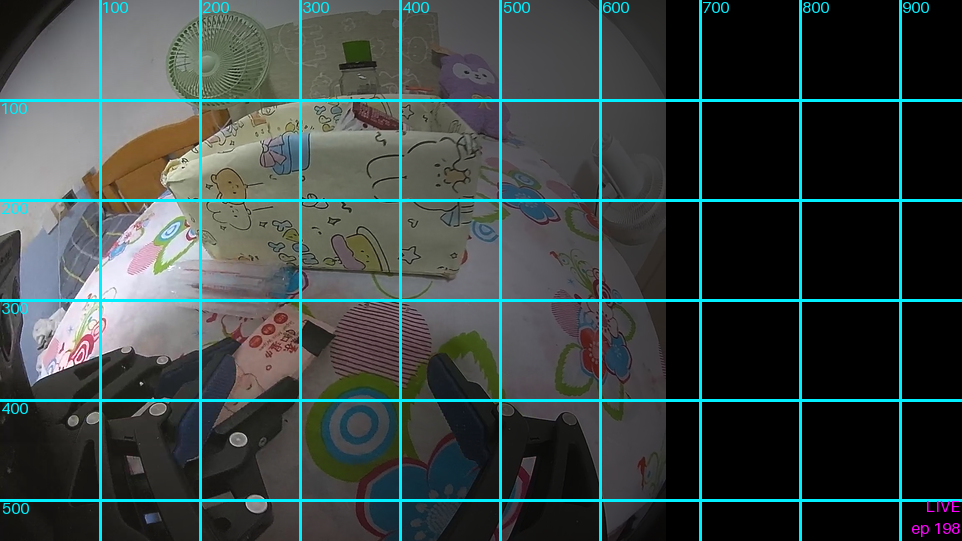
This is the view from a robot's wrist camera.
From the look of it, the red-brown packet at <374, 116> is fourteen centimetres from the camera.
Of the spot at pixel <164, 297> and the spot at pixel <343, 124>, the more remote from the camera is the spot at pixel <164, 297>.
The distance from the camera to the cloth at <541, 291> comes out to fourteen centimetres.
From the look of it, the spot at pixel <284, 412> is twelve centimetres from the camera.
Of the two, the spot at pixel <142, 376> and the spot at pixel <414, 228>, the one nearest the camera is the spot at pixel <142, 376>.
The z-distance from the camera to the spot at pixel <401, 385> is twelve centimetres.
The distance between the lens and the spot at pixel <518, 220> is nineteen centimetres.
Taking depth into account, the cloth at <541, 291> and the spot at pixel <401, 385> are thirteen centimetres apart.
